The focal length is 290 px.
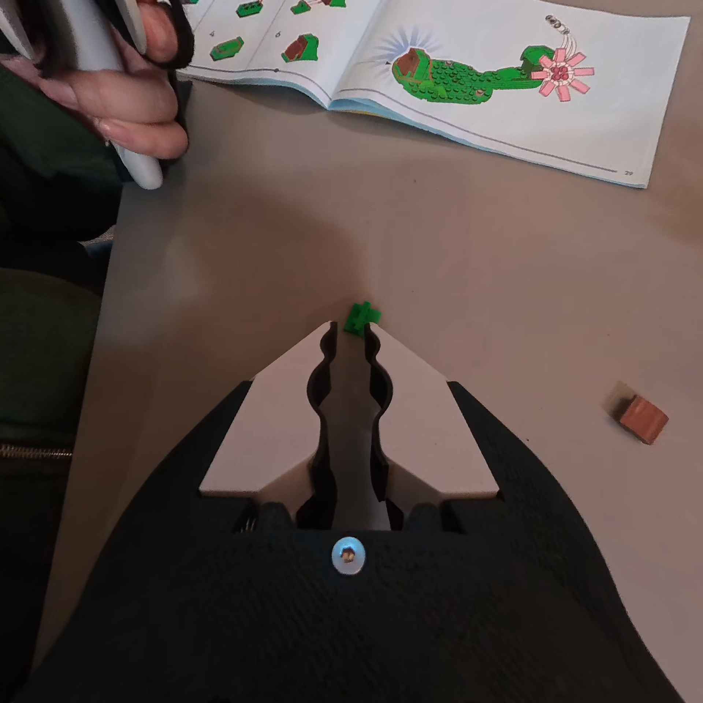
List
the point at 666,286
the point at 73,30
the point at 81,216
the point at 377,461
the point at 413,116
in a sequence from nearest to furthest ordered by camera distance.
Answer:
the point at 377,461 < the point at 73,30 < the point at 666,286 < the point at 413,116 < the point at 81,216

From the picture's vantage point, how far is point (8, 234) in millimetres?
178

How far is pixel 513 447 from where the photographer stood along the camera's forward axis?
7.3 centimetres

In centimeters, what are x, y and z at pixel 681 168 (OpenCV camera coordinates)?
(18.8, -10.4, 16.8)

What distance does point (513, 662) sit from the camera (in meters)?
0.040

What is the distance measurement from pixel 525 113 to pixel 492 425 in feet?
0.684

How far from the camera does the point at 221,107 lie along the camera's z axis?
20.6cm

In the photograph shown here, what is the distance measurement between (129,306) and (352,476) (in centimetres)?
16.2

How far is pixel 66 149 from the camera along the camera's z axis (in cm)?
17.6

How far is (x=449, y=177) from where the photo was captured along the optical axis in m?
0.178

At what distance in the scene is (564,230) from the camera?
165mm

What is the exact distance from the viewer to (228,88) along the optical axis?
210 millimetres

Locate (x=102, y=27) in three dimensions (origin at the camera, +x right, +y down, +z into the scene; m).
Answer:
(-0.107, -0.139, 0.127)

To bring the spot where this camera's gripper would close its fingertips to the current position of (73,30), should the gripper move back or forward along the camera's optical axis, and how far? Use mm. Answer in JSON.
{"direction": "back", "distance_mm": 32}

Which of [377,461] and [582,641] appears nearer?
[582,641]

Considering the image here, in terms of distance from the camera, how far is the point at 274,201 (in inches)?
7.27

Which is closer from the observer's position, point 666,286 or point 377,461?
point 377,461

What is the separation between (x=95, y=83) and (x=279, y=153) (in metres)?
0.091

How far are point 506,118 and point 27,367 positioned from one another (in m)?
0.299

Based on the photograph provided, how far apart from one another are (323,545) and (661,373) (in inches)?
7.28

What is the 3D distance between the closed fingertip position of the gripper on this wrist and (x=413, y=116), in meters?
0.140

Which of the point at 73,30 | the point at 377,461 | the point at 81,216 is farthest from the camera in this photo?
the point at 81,216

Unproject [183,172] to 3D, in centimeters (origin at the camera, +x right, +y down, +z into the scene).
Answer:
(-11.2, -12.0, 19.7)

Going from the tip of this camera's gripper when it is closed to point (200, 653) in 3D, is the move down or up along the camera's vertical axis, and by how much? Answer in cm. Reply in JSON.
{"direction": "down", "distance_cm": 5.5}

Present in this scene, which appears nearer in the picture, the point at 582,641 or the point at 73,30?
the point at 582,641

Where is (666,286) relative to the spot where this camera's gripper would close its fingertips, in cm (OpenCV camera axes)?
(16.5, -2.0, 0.1)

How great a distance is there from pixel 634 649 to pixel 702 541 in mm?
146
